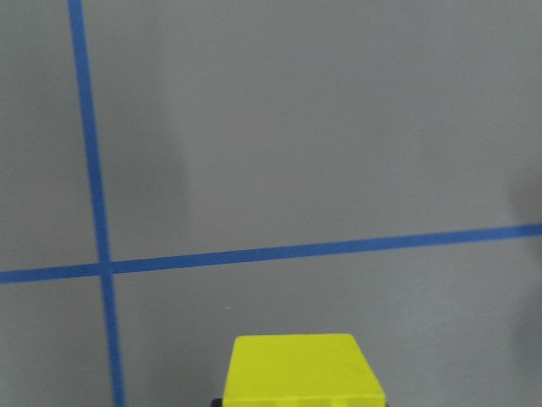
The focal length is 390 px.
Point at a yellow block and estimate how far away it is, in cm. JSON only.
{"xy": [317, 379], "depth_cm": 12.8}
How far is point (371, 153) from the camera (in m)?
0.30
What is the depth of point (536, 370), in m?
0.33
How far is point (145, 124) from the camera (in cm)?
29.4
